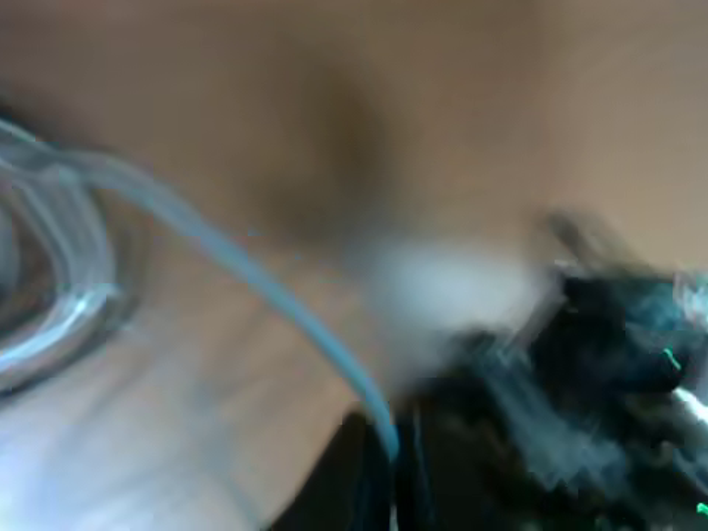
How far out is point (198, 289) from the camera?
0.945 feet

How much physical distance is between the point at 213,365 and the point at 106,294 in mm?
76

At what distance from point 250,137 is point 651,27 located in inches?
24.39

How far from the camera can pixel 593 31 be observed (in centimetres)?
61.4

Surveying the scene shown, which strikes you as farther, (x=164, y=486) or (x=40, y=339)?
(x=164, y=486)

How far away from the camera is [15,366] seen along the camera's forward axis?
0.229 m

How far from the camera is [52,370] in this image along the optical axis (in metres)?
0.240

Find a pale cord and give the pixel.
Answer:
(239, 263)

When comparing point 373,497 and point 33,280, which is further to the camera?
point 33,280

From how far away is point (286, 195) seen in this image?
0.325 m

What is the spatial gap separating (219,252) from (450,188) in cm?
24.5

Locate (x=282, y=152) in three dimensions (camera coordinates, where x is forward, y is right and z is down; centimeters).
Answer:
(31.9, -4.6, -7.4)

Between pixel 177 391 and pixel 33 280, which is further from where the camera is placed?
pixel 177 391

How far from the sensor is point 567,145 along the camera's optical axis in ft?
2.102

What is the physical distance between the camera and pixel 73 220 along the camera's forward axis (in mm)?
240

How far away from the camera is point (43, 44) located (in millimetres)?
226

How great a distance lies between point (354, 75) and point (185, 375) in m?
0.238

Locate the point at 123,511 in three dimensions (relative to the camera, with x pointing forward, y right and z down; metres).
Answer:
(0.268, -0.125, 0.133)
